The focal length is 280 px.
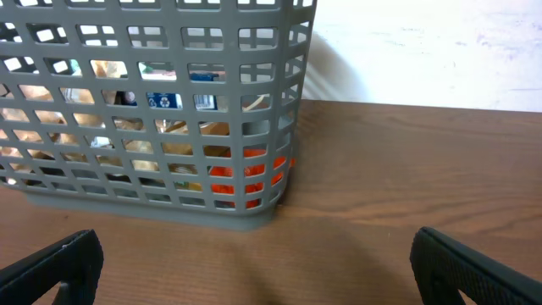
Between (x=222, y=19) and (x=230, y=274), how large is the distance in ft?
0.732

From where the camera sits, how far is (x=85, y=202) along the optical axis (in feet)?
1.040

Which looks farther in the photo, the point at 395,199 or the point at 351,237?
the point at 395,199

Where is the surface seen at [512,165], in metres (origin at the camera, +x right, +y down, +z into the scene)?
(0.370, 0.022, 0.412)

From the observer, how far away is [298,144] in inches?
18.16

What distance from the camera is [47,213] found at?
33.1cm

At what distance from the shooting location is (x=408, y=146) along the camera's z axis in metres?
0.455

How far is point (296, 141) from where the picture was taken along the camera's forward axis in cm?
46.9

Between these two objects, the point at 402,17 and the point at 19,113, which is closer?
the point at 19,113

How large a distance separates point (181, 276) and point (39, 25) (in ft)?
0.798

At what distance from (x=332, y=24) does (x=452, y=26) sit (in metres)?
0.219

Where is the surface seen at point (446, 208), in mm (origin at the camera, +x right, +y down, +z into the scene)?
(221, 71, 337)

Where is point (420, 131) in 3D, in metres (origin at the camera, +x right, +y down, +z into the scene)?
(0.275, -0.035, 0.495)

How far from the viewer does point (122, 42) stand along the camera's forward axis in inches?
7.11

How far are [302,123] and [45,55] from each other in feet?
1.315

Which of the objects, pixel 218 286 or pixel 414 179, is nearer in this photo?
pixel 218 286

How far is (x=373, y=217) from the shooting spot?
0.327m

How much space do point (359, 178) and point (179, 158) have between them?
0.256 meters

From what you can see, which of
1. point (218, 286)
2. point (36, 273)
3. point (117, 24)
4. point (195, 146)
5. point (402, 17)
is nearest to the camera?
point (36, 273)

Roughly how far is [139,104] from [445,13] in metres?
0.552

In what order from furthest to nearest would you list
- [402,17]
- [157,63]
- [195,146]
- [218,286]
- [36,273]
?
[402,17] → [218,286] → [195,146] → [157,63] → [36,273]

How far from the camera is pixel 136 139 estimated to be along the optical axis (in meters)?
0.228

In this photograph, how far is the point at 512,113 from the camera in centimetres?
55.9
